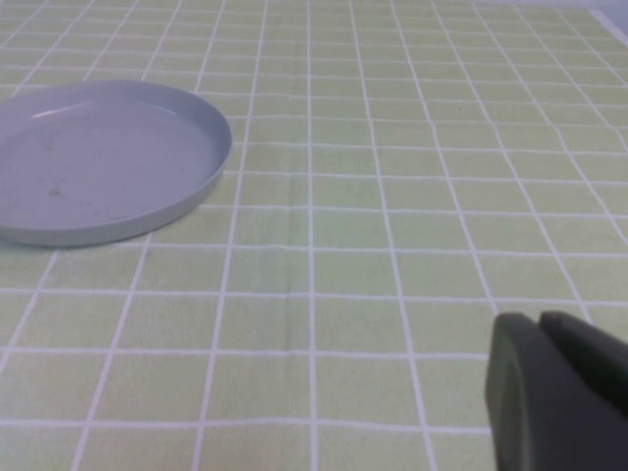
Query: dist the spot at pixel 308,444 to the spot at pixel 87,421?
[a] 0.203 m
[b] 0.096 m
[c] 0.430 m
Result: [b]
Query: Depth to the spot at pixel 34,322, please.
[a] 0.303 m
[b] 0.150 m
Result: [a]
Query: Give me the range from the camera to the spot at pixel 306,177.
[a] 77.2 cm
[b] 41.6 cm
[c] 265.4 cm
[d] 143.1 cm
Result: [b]
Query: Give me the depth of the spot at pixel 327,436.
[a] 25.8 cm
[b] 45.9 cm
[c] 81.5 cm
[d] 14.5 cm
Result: [a]
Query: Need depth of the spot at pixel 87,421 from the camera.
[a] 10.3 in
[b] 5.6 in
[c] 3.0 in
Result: [a]
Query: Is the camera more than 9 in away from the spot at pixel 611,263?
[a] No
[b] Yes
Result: [b]
